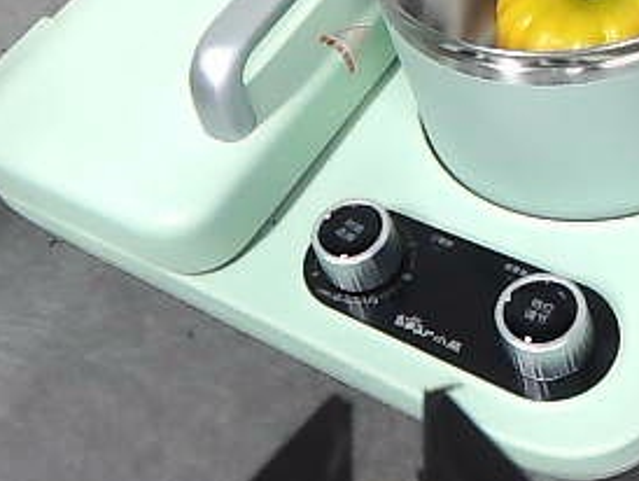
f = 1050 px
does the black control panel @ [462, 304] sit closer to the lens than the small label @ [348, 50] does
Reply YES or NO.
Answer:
YES
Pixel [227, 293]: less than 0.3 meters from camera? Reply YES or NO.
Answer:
NO
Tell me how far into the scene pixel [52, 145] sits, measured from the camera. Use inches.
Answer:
18.8 inches
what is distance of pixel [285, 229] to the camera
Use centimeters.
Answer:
44.7 centimeters
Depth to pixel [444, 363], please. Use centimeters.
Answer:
38.8 centimeters
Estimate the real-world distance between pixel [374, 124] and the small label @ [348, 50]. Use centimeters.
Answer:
3.5 centimeters
